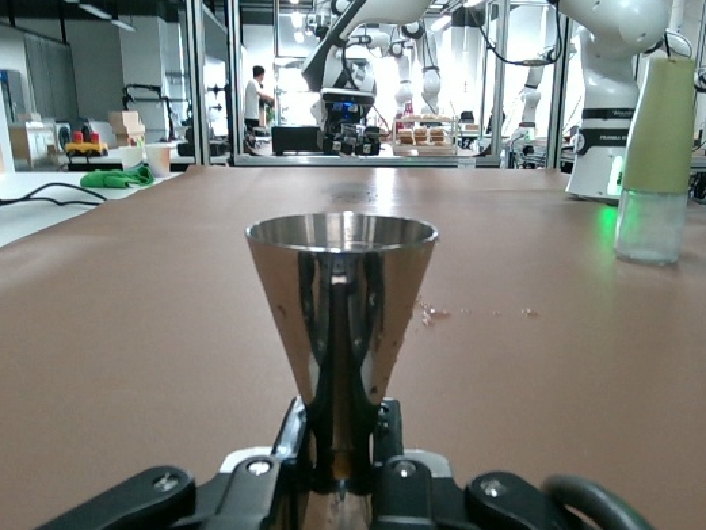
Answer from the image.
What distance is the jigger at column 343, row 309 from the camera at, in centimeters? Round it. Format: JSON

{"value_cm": 12}

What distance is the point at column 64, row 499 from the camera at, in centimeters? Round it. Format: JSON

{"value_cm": 23}

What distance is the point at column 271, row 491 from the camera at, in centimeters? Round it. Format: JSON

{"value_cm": 12}

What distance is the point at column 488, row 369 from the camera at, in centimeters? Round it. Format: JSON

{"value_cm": 35}

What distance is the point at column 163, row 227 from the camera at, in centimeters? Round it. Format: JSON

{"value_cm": 80}

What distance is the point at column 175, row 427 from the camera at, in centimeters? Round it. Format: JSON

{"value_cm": 29}

